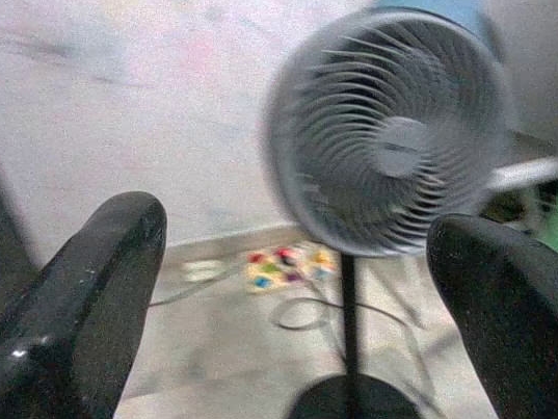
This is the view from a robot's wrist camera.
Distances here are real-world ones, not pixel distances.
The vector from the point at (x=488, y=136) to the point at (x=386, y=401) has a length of 63.1 cm.
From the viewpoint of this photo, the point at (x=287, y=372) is 98.2 cm away.
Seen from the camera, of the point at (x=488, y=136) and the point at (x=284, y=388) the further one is the point at (x=284, y=388).
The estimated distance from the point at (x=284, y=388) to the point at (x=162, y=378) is 28.5 cm.
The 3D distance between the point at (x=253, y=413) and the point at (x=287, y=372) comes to 12.2 cm.
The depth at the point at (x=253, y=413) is 90.3 cm.
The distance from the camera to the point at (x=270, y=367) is 99.5 cm.
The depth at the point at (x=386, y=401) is 88.1 cm.
